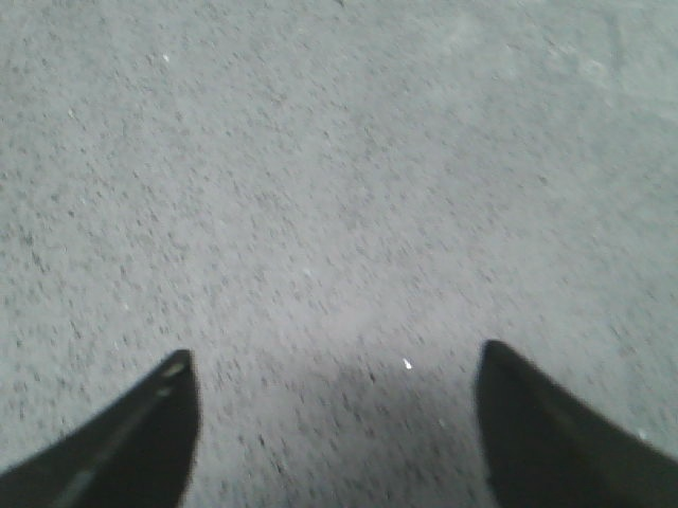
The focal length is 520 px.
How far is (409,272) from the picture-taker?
0.29 m

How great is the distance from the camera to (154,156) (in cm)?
30.2

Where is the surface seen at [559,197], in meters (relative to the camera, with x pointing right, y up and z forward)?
(0.142, 0.028, 0.333)

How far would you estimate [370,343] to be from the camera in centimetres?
26.4

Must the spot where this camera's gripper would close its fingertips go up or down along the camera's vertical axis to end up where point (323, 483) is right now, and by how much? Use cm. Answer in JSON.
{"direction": "down", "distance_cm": 7.3}

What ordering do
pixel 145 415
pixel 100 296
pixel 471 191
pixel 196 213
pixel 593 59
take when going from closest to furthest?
pixel 145 415
pixel 100 296
pixel 196 213
pixel 471 191
pixel 593 59

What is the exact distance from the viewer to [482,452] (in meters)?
0.24

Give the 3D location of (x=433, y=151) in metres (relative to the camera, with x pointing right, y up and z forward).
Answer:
(0.064, 0.058, 0.337)

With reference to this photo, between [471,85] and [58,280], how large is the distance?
0.29 m

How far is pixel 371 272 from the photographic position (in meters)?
0.28

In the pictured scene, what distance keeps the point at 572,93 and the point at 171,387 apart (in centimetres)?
37.7

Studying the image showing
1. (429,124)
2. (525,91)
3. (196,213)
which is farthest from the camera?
(525,91)

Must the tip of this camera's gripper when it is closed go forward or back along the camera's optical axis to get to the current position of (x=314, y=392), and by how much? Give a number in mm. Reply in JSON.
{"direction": "forward", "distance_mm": 131}

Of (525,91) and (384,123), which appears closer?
(384,123)

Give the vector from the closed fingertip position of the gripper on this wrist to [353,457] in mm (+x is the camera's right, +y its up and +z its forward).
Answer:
(5, -65, 119)

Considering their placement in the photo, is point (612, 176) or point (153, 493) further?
point (612, 176)

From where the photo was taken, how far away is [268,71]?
35.1 centimetres

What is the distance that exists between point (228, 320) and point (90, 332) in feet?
0.21

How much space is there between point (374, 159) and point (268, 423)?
17.0cm

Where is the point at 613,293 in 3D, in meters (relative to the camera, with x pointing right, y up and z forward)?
(0.160, -0.030, 0.302)

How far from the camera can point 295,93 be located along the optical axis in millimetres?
345

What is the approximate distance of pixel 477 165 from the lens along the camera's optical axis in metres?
0.34

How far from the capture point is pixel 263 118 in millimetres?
330

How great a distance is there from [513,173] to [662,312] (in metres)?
0.12

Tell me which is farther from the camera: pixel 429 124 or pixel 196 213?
pixel 429 124

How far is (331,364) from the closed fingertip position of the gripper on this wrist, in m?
0.14

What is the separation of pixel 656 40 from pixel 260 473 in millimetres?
453
